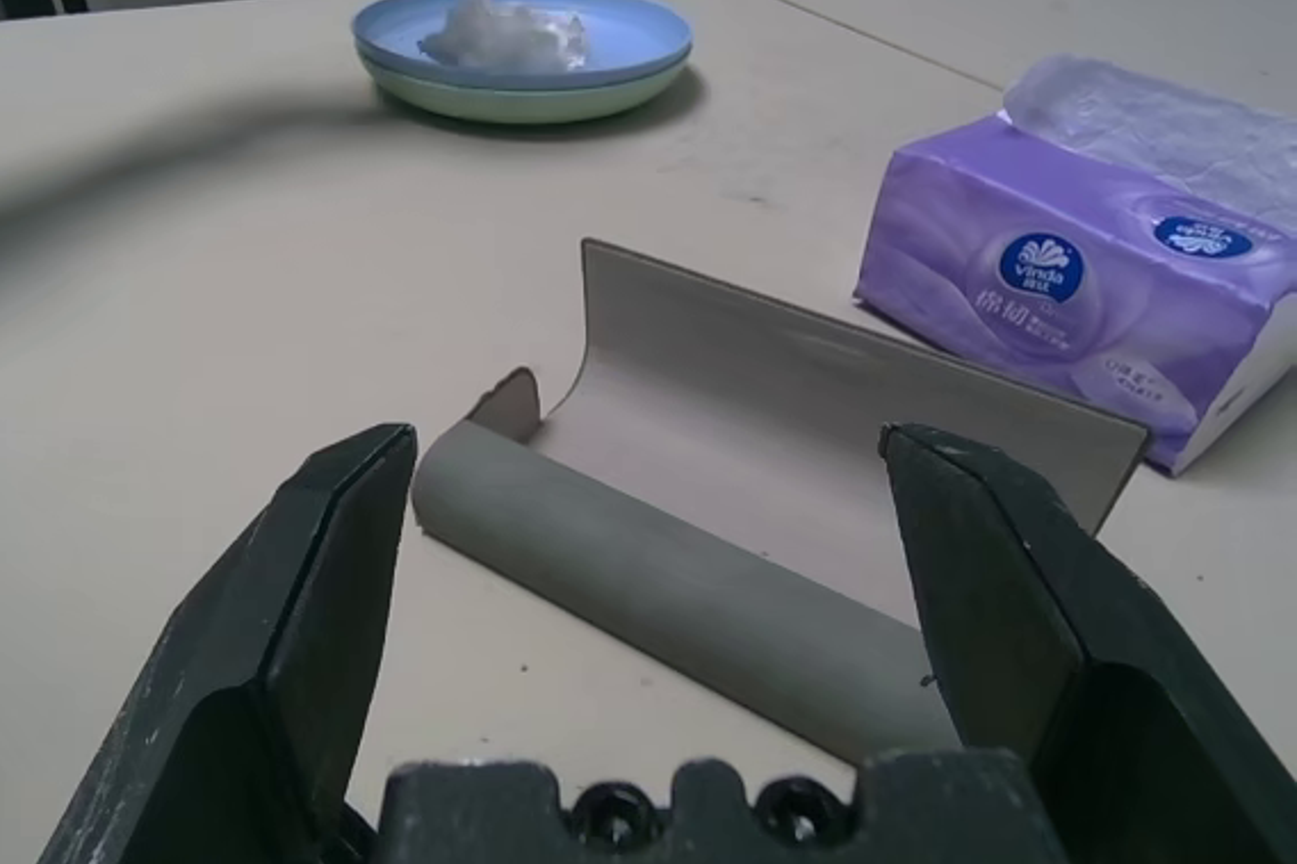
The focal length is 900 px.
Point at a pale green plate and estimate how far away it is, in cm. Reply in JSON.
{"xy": [525, 96], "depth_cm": 44.8}
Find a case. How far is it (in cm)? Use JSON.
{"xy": [753, 463], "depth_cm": 26.8}
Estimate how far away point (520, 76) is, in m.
0.45
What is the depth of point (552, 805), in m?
0.06
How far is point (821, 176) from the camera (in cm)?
44.1
